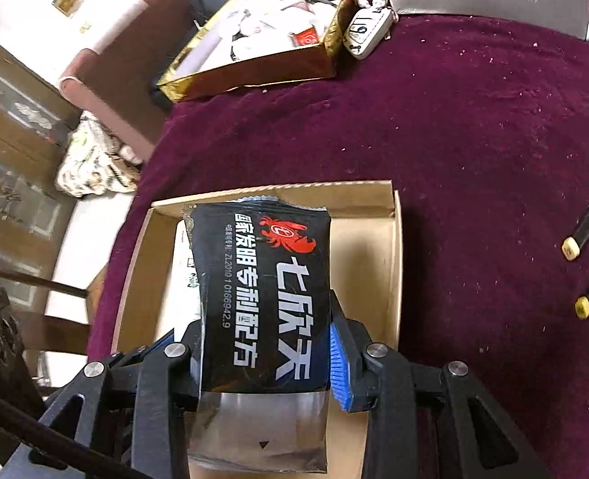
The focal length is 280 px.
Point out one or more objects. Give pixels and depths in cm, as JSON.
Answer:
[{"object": "black snack packet", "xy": [263, 294], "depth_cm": 9.4}, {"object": "car key", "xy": [367, 31], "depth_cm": 21.9}]

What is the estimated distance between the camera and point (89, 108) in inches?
33.07

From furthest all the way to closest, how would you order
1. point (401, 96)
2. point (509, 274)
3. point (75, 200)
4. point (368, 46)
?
point (75, 200)
point (368, 46)
point (401, 96)
point (509, 274)

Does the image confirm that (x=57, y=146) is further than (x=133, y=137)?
Yes

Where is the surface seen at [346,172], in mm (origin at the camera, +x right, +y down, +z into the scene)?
(38, -48, 196)

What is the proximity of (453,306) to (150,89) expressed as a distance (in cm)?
133.6

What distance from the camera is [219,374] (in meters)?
0.08

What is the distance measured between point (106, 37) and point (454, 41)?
1242mm

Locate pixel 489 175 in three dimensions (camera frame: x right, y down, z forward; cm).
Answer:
(13.4, -4.2, 15.0)

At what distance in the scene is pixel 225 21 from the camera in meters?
0.33

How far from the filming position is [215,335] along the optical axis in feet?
0.27

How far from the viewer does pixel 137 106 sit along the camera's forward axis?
3.167 ft

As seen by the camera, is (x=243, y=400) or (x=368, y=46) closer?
(x=243, y=400)

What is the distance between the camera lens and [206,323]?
8.3 centimetres

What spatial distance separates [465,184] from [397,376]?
144 mm

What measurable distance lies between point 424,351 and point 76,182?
7.527 ft

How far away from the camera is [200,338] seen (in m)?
0.08

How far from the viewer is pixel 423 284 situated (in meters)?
0.15
